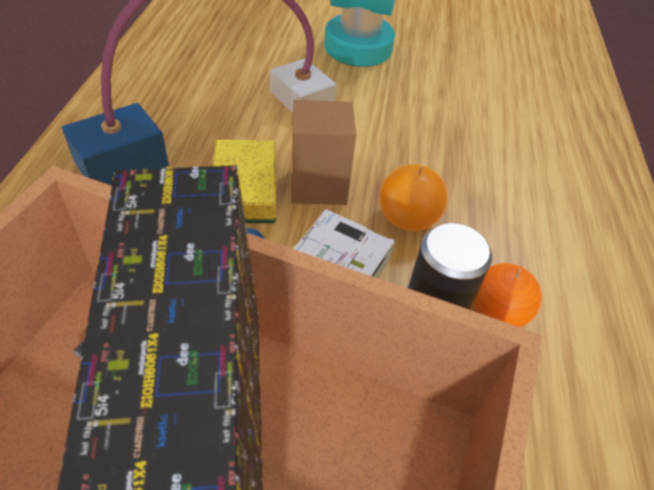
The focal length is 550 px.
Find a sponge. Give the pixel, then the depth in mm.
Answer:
(252, 175), 591 mm

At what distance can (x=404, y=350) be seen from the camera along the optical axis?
425 millimetres

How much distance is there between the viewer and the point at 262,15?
0.888 m

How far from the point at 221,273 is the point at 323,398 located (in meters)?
0.244

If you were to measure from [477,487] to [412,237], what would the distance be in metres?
0.290

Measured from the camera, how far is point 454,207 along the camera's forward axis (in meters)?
0.624

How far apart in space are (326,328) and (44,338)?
24.8 cm

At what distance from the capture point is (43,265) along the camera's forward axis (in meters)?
0.459

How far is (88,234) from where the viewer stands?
481mm

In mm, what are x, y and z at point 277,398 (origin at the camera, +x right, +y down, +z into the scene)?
(-41, 127, 455)

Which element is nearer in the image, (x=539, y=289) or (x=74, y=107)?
(x=539, y=289)

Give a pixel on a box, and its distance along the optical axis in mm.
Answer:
[322,151], 555 mm

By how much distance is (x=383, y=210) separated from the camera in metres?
0.576

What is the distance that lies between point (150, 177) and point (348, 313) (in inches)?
7.68

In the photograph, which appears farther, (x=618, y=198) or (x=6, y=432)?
(x=618, y=198)

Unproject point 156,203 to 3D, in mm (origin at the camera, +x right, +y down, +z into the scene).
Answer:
(-84, -20, 270)

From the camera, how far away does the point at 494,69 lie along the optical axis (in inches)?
32.54

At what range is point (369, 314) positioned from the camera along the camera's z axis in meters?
0.409
